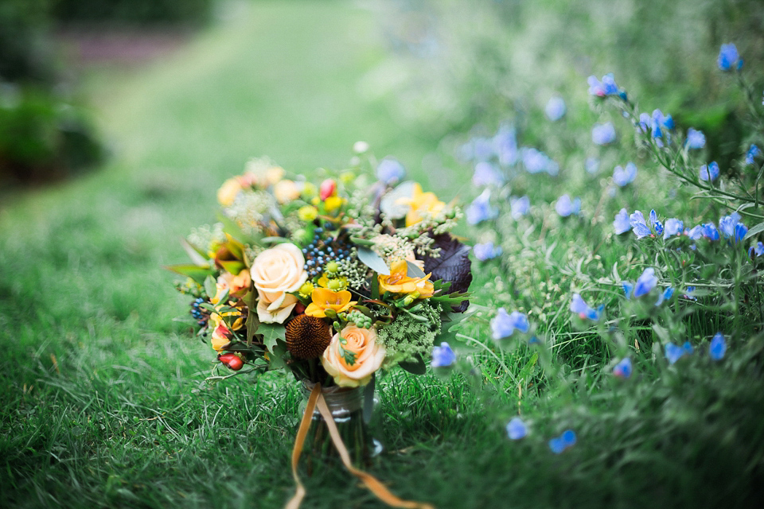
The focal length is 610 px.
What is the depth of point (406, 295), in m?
0.551
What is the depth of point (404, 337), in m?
0.554
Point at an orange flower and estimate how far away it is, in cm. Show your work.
Location: (352, 356)
Edge pixels: (334, 382), (376, 331)
Size in pixels = sqrt((376 - 334)**2 + (382 - 331)**2) = 66 px
True size ~ 5.7 cm
Depth = focal length * true size / size in pixels = 610 * 5.7 / 66 = 52.7 cm
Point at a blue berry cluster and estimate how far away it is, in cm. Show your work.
Location: (322, 252)
Edge pixels: (305, 266), (339, 241)
Size in pixels = sqrt((339 - 305)**2 + (266 - 241)**2) = 42 px
True size ~ 4.1 cm
Depth = focal length * true size / size in pixels = 610 * 4.1 / 42 = 59.5 cm
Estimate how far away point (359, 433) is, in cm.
56.4
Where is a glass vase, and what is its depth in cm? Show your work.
Location: (345, 427)
Edge pixels: (333, 386), (338, 460)
Size in pixels = sqrt((338 - 333)**2 + (460 - 386)**2) = 74 px
True size ~ 7.0 cm
Depth = focal length * true size / size in pixels = 610 * 7.0 / 74 = 57.7 cm
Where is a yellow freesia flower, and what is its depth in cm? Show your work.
Location: (405, 281)
Edge pixels: (379, 274), (434, 289)
Size in pixels = sqrt((434 - 379)**2 + (289 - 274)**2) = 57 px
True size ~ 5.2 cm
Depth = focal length * true size / size in pixels = 610 * 5.2 / 57 = 55.6 cm
